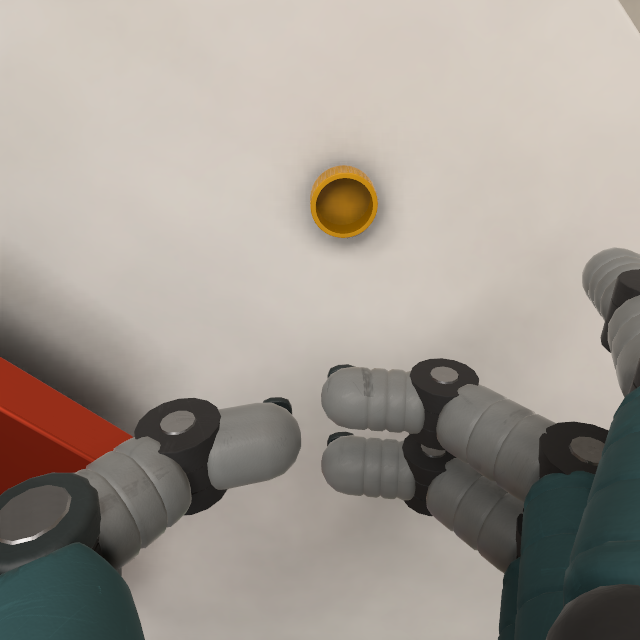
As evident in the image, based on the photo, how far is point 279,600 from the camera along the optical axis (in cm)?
33.9

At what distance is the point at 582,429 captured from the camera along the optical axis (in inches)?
3.66

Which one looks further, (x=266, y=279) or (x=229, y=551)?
(x=229, y=551)

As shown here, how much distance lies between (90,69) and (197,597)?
1.093 ft

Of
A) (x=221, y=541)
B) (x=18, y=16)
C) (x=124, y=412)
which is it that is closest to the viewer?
(x=18, y=16)

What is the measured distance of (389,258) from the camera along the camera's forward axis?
0.219m

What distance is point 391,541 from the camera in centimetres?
31.1

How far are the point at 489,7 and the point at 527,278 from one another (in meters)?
0.114

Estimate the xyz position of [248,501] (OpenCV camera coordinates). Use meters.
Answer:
(-0.044, 0.113, 0.292)

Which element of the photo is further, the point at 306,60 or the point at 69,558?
the point at 306,60

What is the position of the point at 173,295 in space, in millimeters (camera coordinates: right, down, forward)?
(-70, -12, 226)

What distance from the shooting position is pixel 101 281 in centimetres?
22.2

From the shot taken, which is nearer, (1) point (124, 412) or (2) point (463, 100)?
(2) point (463, 100)

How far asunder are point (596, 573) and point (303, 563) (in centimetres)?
31.0

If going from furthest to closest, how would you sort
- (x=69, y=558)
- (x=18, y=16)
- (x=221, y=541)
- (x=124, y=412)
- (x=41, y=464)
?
(x=221, y=541)
(x=124, y=412)
(x=41, y=464)
(x=18, y=16)
(x=69, y=558)

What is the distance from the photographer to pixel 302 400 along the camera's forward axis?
0.256 m

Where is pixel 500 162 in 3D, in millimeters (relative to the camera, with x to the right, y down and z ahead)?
(77, -67, 200)

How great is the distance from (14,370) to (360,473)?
0.534 feet

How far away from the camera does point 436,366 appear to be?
116 millimetres

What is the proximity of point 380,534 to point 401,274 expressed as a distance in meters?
0.183

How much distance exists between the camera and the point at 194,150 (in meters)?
0.196

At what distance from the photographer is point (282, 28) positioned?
6.93 inches

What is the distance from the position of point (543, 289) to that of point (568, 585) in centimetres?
20.1
